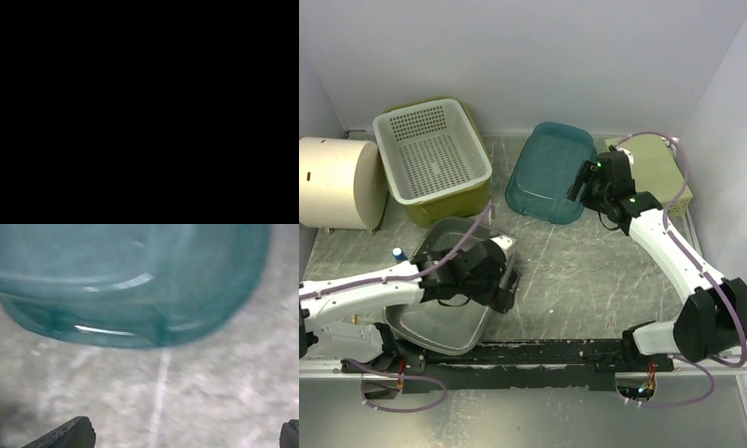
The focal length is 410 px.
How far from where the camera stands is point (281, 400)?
28.6 cm

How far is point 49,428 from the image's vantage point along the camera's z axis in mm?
371

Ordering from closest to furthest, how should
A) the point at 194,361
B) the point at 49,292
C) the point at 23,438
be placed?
the point at 49,292 < the point at 194,361 < the point at 23,438

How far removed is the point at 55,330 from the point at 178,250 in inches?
5.03

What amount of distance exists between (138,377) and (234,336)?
8.7 centimetres

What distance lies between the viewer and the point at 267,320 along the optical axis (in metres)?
0.291

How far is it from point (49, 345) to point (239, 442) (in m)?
0.186

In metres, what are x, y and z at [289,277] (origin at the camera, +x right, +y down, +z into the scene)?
(0.101, -0.042, 0.286)

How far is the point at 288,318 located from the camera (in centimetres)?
28.5

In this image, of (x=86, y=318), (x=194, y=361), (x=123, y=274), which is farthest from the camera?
(x=86, y=318)

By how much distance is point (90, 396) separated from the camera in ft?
1.158

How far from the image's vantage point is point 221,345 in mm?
306

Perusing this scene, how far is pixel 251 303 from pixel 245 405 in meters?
0.076

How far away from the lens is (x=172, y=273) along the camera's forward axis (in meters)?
0.323

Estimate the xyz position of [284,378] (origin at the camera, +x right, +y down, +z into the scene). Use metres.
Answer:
(0.099, 0.031, 0.285)

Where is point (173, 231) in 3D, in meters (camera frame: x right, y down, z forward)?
(0.019, -0.080, 0.324)

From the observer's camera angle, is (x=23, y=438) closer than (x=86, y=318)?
No

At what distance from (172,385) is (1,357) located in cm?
17.1

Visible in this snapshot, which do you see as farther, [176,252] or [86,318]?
[86,318]

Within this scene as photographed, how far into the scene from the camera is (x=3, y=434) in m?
0.392

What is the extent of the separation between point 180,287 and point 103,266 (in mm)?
71

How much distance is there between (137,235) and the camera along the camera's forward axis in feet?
1.104

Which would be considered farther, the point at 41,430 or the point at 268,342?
the point at 41,430
